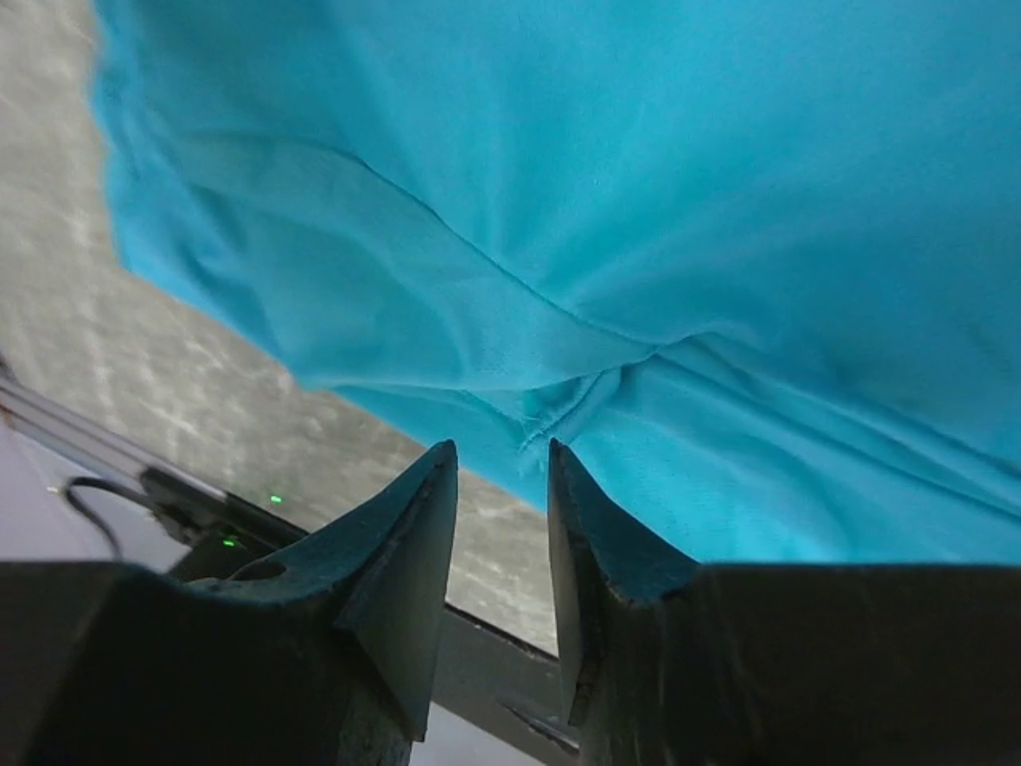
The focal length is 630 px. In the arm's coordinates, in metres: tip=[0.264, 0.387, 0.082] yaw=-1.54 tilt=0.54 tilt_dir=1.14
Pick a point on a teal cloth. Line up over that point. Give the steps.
Teal cloth: pixel (699, 243)
Spot straight below the gripper: (558, 388)
Error right in the picture ≈ 0.027 m
Error up in the picture ≈ 0.040 m
Picture right, in the arm's axes = (cos(yaw), sin(yaw)) = (cos(-1.54), sin(-1.54)) = (0.031, -1.000)
Picture up, in the arm's axes = (-sin(yaw), cos(yaw)) = (1.000, 0.031)
Move = error right × picture right + error up × picture up = 0.027 × (0.031, -1.000) + 0.040 × (1.000, 0.031) = (0.041, -0.026) m
New position = tip + move = (0.264, 0.387) + (0.041, -0.026) = (0.305, 0.361) m
Distance to move = √(0.041² + (-0.026)²) = 0.049 m
Lined up before the move (within 0.02 m)? 0.049 ≥ 0.02, so no
